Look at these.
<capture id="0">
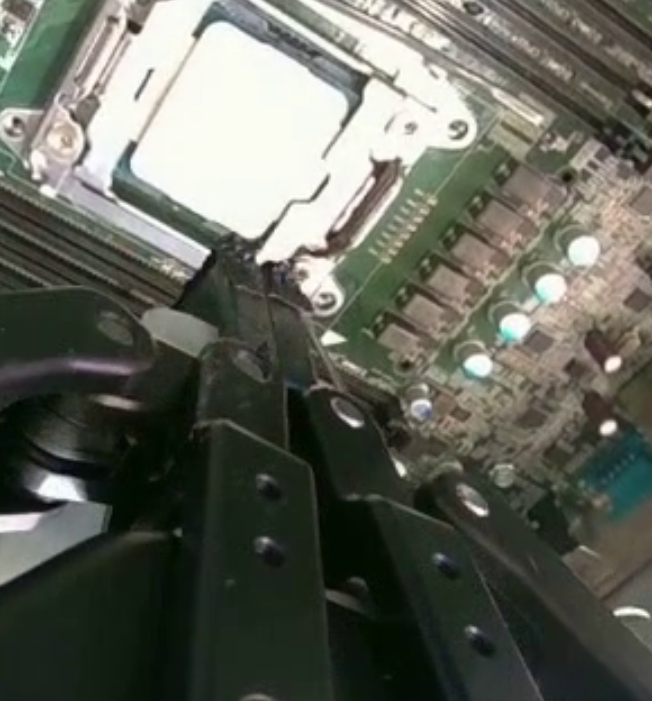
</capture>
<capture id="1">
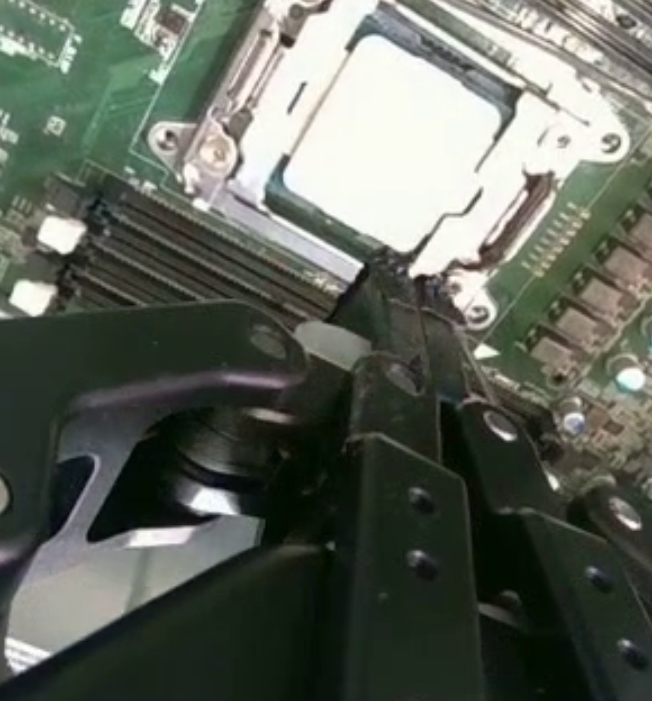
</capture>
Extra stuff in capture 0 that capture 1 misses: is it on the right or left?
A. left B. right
B
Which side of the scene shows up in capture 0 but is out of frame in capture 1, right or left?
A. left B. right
B
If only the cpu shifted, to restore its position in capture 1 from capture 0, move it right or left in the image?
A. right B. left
A
